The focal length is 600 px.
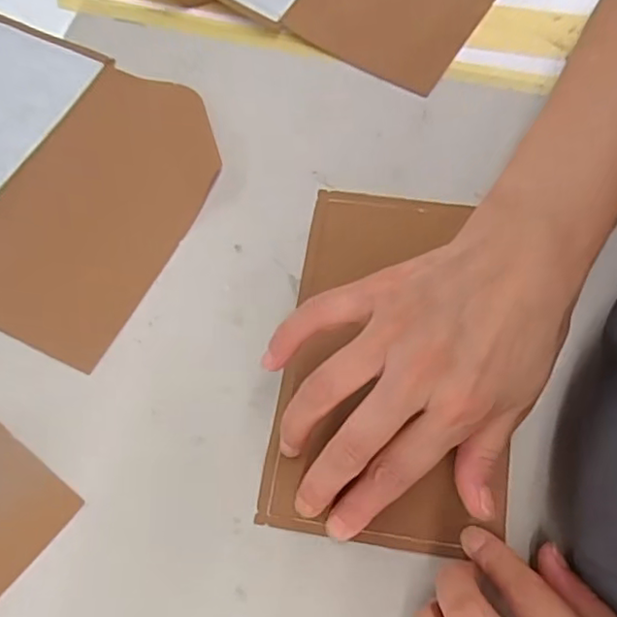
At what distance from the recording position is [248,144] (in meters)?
0.371

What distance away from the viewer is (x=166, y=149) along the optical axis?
0.376 metres

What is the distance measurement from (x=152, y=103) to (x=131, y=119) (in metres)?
0.017

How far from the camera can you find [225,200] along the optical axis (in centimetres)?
35.7

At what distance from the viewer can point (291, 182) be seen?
1.191 ft

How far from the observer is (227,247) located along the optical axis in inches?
13.54

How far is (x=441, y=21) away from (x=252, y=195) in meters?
0.183

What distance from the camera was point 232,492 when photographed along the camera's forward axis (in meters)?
0.279

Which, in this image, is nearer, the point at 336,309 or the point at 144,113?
the point at 336,309

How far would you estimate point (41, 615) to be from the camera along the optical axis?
0.258 meters

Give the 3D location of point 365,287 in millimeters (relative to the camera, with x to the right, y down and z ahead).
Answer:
(24, -7, 260)

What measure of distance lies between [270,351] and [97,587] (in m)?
0.134

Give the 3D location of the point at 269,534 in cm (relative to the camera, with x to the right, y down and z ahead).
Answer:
(-1.9, 10.6, 27.0)

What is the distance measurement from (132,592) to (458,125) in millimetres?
307

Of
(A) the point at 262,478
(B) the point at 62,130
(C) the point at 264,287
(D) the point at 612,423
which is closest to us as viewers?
(D) the point at 612,423

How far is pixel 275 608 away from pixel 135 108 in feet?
0.986

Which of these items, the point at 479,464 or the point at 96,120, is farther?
the point at 96,120

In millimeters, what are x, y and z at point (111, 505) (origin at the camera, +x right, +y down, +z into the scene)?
(-94, 95, 278)

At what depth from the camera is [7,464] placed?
311 millimetres

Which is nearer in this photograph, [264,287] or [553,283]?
[553,283]

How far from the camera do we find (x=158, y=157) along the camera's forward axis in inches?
14.73

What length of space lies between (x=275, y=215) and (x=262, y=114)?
0.070m

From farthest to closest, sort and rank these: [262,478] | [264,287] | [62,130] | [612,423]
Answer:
[62,130], [264,287], [262,478], [612,423]
